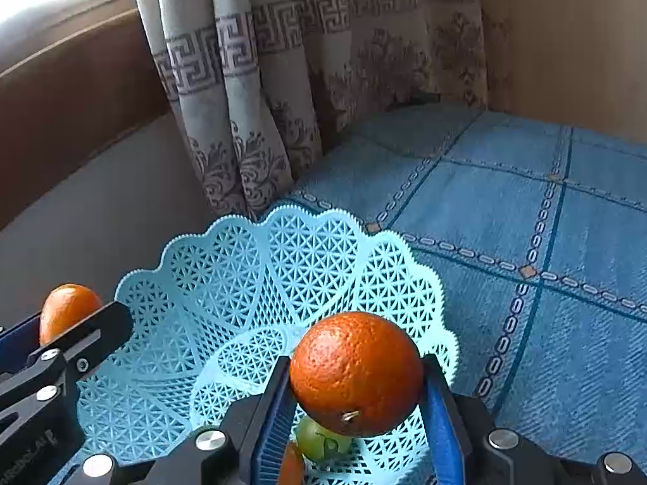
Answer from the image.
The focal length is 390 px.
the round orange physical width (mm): 36
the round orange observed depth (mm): 98
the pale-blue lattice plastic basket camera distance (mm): 264
